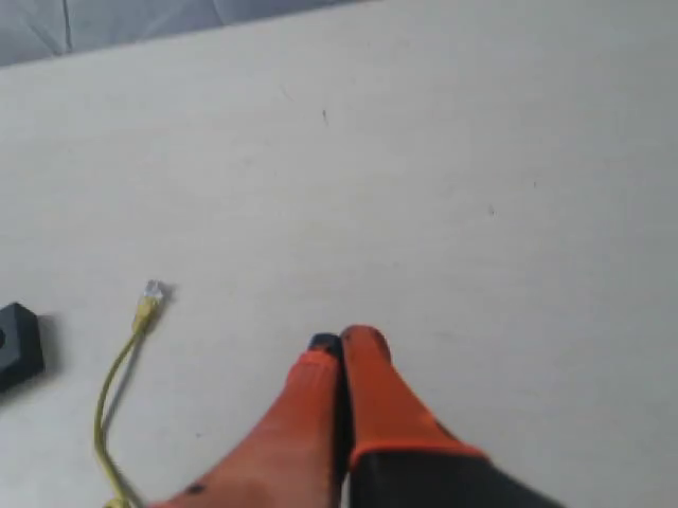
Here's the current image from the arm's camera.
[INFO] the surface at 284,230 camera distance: 39.9 centimeters
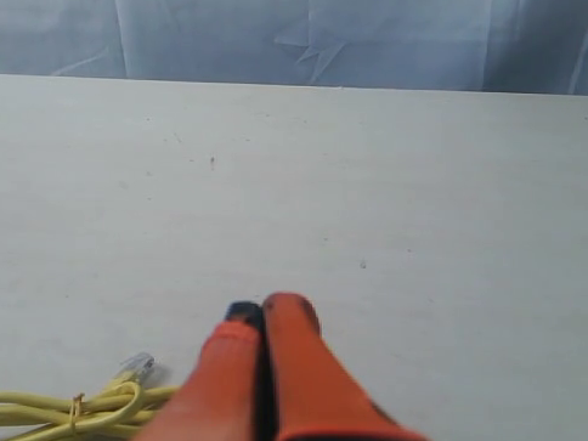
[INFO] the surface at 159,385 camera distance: 32.9 centimeters
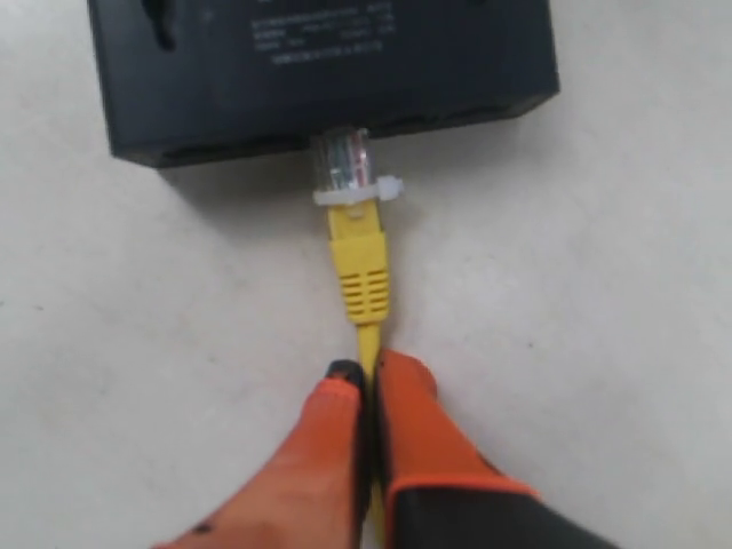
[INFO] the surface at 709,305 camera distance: 12.7 centimeters
